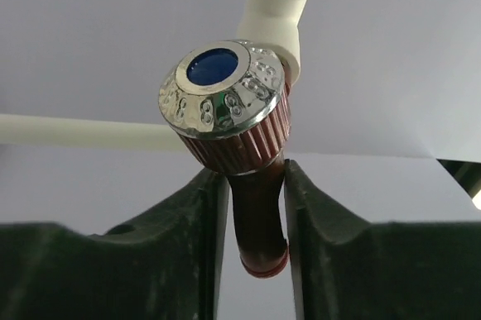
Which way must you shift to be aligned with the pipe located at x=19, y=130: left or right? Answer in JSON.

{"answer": "left"}

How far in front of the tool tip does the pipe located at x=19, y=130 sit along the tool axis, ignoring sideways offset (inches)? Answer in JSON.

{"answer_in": 3.5}

